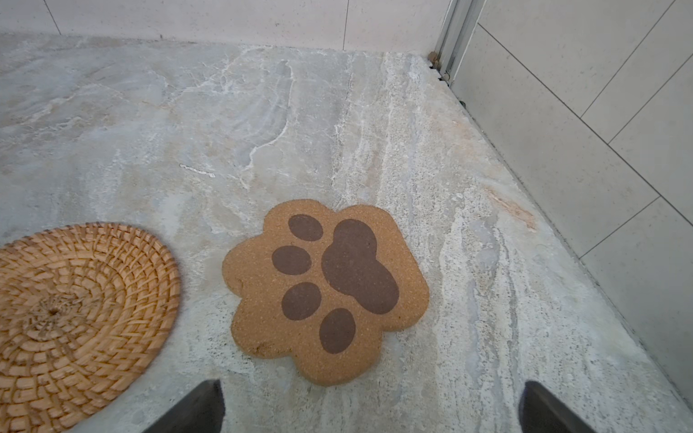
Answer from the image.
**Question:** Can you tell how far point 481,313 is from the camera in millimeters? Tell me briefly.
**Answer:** Depth: 198 millimetres.

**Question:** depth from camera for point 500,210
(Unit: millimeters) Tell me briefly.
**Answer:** That's 259 millimetres.

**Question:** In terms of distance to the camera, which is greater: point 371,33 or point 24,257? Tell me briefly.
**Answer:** Farther: point 371,33

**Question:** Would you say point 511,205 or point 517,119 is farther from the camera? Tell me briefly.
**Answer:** Point 517,119 is the farther one.

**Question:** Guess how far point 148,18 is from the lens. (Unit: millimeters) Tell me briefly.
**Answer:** It's about 355 millimetres away.

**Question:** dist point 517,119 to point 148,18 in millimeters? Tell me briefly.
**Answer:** That's roughly 428 millimetres.

